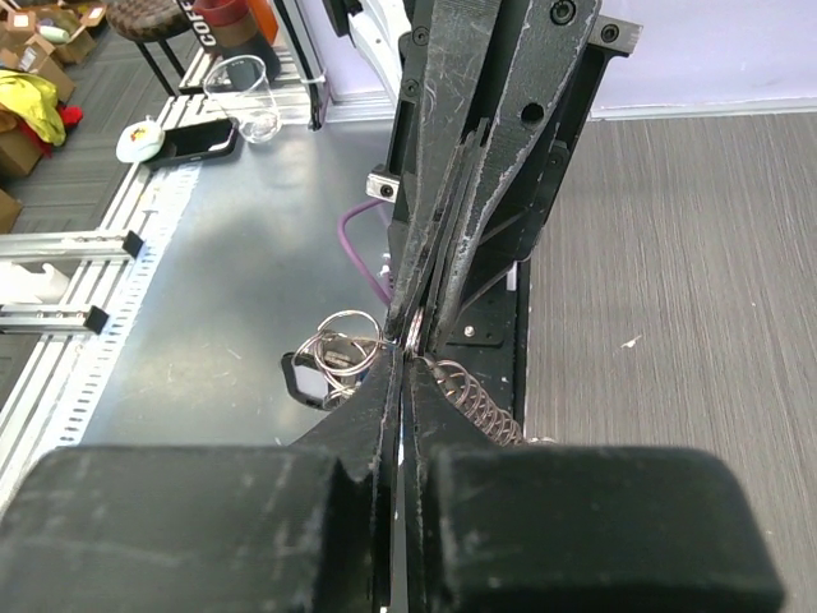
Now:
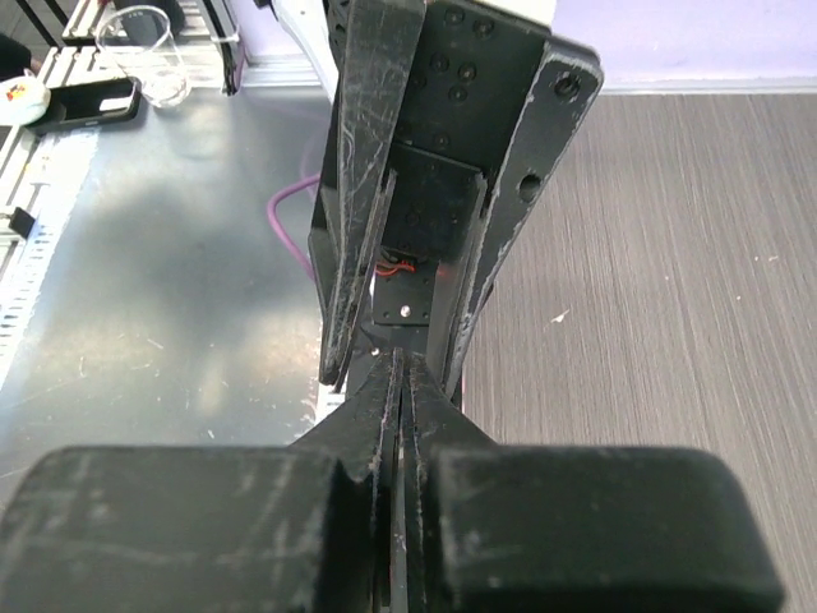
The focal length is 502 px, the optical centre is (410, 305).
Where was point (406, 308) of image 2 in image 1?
[470, 328]
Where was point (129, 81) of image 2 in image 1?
[229, 121]
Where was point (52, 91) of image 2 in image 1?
[167, 132]
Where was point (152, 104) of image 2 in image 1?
[247, 140]
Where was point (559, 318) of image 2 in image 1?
[630, 343]
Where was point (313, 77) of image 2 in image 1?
[390, 111]
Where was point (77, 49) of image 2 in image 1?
[189, 96]
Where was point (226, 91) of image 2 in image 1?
[312, 127]
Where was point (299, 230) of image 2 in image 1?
[371, 252]
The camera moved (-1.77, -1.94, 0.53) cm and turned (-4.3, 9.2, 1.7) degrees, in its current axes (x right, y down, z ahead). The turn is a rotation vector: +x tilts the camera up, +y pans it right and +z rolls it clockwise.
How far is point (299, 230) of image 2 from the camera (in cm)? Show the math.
Same point in image 1: (371, 252)
Lens distortion: small
Without the rotation = (371, 252) rotated by (4.3, -9.2, -1.7) degrees = (285, 214)
Parallax in y = 214 - 230 = -16 px
Pixels from centre = 214 - 305 = -91 px
Depth = (focal length * move down - pixels from centre * move ahead) / parallax = (502 * (-1.94) - (-91) * 0.53) / (-16) = (-973.88 - (-48.23)) / (-16) = -925.65 / (-16) = 57.9 cm
